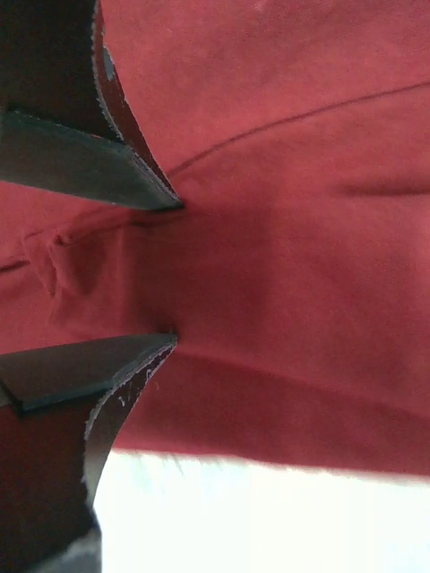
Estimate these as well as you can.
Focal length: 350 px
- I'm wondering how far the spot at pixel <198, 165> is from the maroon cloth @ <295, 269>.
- It's about 6 centimetres.
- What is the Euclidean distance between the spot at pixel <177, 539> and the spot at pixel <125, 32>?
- They're about 22 centimetres apart.
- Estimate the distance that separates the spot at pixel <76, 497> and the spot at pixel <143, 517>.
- ~16 centimetres
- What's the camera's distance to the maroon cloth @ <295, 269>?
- I'd estimate 13 centimetres.
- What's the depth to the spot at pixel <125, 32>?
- 14 centimetres, roughly.
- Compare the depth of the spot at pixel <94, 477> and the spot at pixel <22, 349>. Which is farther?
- The spot at pixel <22, 349>, by depth.
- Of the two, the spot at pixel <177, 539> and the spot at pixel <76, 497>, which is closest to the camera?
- The spot at pixel <76, 497> is closest.
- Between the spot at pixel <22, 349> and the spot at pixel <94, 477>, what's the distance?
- My estimate is 15 centimetres.
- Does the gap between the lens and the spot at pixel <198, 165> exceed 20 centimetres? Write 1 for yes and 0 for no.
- 0
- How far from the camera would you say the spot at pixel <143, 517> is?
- Estimated at 17 centimetres.
